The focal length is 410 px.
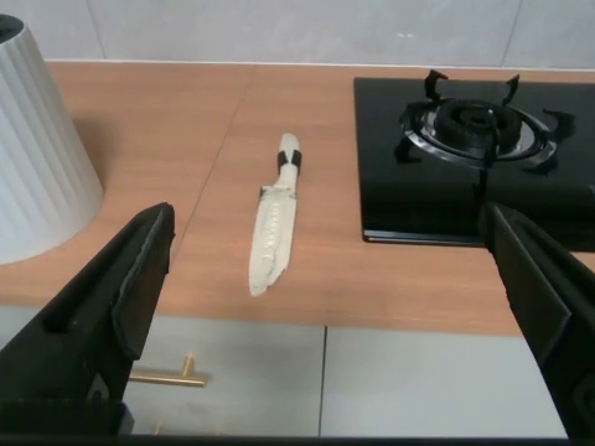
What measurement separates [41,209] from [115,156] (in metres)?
0.18

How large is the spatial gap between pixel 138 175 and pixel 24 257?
0.17 meters

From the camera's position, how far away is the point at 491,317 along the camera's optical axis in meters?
0.35

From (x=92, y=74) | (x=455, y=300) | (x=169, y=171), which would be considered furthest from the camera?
(x=92, y=74)

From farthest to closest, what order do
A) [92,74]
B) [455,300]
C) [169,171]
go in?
[92,74] → [169,171] → [455,300]

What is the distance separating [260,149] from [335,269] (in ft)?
0.78

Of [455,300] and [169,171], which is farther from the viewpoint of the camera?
[169,171]

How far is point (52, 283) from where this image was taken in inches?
15.50

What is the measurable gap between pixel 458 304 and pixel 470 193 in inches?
6.45

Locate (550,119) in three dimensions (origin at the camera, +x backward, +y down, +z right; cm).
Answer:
(-59.4, -15.3, 37.5)

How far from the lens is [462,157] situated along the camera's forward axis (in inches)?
20.65

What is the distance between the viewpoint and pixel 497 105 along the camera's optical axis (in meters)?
0.60

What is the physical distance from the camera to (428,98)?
646 mm

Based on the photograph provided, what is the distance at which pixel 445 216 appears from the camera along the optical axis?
0.45 m

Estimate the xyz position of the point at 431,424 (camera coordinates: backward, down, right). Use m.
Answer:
(-0.513, 0.257, 0.172)

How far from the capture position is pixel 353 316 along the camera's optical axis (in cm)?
35.9

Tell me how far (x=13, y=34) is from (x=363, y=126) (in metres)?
0.42

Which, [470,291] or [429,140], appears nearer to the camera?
[470,291]

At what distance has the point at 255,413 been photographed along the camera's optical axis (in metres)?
0.53

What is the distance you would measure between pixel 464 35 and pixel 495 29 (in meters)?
0.05

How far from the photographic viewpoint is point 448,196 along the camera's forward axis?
470mm

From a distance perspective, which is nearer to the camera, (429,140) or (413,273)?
(413,273)

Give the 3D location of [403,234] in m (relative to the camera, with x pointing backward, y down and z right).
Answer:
(-0.426, 0.013, 0.111)
